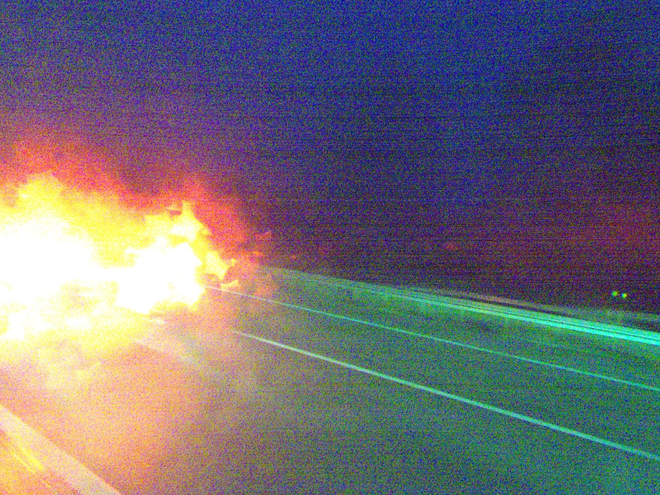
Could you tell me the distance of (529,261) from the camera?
2217 cm

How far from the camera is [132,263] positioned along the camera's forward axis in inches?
151

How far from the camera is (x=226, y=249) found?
25.9 meters

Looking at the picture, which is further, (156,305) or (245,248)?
(245,248)

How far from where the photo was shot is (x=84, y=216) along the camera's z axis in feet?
13.7

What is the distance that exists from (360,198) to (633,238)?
86.8 ft

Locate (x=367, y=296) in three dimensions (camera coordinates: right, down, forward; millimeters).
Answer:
(1506, 1879, 16166)

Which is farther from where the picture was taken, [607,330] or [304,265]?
[304,265]

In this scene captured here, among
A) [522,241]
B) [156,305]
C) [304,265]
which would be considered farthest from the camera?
[522,241]

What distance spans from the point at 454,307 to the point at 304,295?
572 centimetres

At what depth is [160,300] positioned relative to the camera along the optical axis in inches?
157

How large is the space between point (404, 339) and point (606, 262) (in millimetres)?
23615

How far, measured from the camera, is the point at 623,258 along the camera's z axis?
67.8 ft

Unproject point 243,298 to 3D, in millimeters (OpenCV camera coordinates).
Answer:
(-2523, 1432, 12053)

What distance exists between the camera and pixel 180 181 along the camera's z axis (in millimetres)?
4225

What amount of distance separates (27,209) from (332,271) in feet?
51.2

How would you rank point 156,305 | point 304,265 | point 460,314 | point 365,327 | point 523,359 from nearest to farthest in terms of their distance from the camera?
point 156,305 < point 523,359 < point 365,327 < point 460,314 < point 304,265

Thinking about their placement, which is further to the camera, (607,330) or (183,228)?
(607,330)

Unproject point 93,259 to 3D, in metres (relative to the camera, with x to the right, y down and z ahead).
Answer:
(-1.99, 0.10, 3.57)

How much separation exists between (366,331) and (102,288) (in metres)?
6.10

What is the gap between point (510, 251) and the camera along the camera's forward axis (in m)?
23.1

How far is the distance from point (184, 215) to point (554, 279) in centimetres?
2284

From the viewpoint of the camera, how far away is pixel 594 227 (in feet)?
82.9
